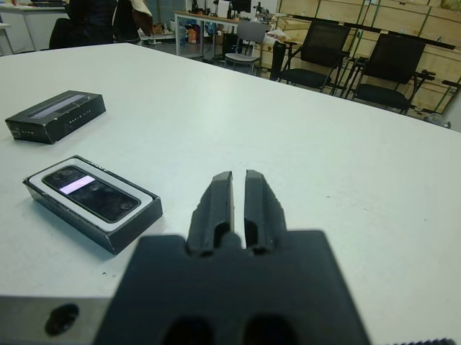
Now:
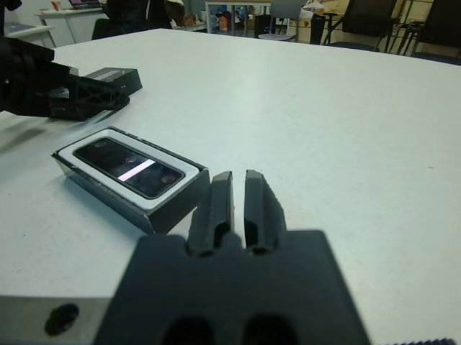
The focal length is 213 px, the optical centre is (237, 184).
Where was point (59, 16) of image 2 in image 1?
[16, 11]
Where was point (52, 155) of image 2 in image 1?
[23, 182]
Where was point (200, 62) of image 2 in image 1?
[163, 87]
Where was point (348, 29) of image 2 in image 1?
[306, 58]
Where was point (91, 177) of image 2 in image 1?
[60, 204]
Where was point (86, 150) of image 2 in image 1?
[54, 178]
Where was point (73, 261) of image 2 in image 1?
[44, 272]
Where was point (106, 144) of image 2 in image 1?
[72, 173]
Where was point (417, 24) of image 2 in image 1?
[362, 60]
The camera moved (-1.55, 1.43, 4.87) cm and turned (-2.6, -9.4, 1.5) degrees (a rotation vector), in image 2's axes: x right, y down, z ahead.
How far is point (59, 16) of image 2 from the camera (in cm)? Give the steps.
Match in image 1: (16, 11)
Lens distortion: too large to triangulate
Depth by eye ≈ 212.2 cm
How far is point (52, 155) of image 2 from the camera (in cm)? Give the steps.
Match in image 1: (23, 182)
Lens distortion: too large to triangulate
Depth by eye ≈ 15.0 cm
